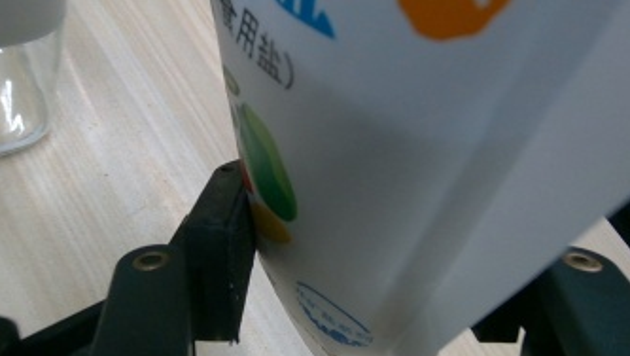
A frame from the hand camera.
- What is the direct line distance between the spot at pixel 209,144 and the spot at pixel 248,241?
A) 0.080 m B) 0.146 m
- B)
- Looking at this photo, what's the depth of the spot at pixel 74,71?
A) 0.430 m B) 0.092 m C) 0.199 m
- C)
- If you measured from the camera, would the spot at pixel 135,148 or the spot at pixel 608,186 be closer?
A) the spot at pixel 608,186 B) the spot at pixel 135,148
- A)
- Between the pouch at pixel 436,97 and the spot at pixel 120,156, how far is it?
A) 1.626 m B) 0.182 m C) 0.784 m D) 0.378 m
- B)
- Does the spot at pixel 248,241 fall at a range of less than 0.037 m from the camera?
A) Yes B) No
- B)
